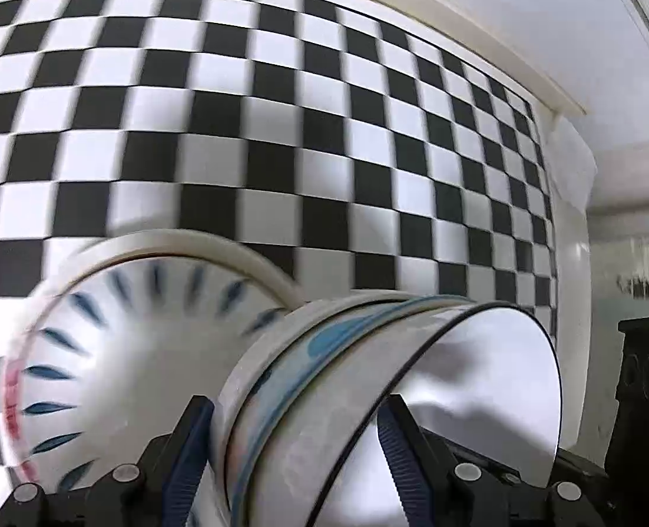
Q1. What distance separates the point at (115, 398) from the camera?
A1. about 17.3 cm

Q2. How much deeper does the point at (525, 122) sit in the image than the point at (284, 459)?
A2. about 36.7 cm

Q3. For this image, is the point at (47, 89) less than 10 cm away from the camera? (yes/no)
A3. no

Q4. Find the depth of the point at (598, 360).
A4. about 52.8 cm

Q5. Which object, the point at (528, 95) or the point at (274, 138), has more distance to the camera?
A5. the point at (528, 95)

